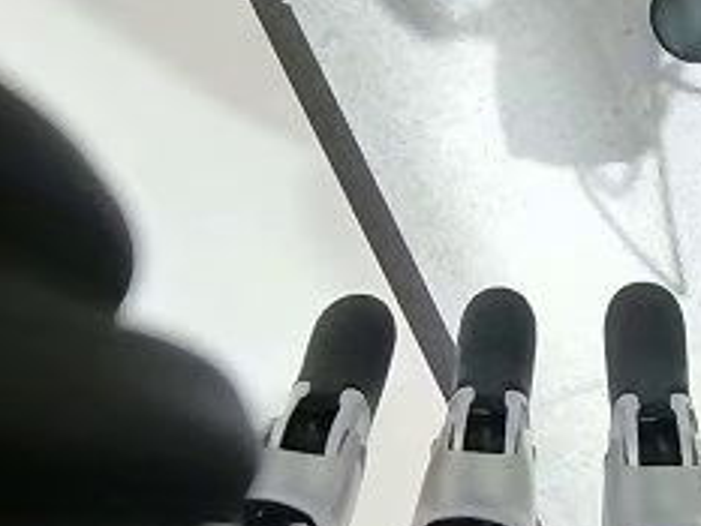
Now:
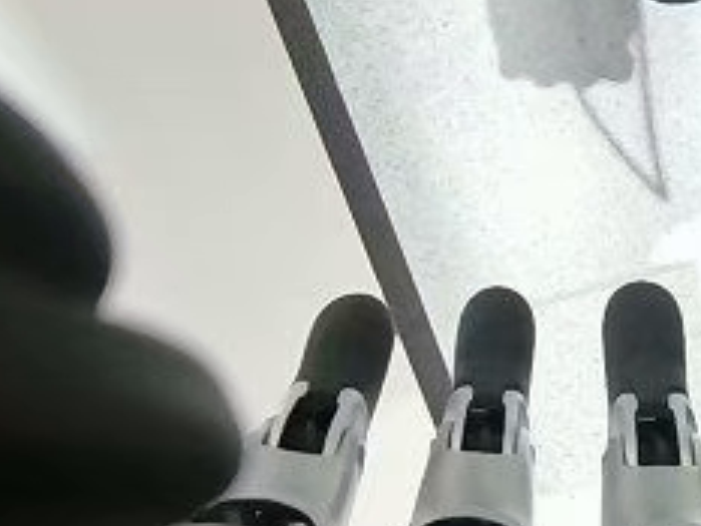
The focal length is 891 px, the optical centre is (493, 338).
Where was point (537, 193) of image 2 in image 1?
[585, 269]
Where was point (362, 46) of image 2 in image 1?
[396, 141]
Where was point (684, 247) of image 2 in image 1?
out of view
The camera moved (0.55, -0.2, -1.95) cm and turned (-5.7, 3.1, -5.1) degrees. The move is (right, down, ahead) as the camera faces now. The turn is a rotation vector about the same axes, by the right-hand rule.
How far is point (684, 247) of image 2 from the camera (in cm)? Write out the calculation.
Same point in image 1: out of view, so can't triangulate
Estimated depth ≈ 55.0 cm
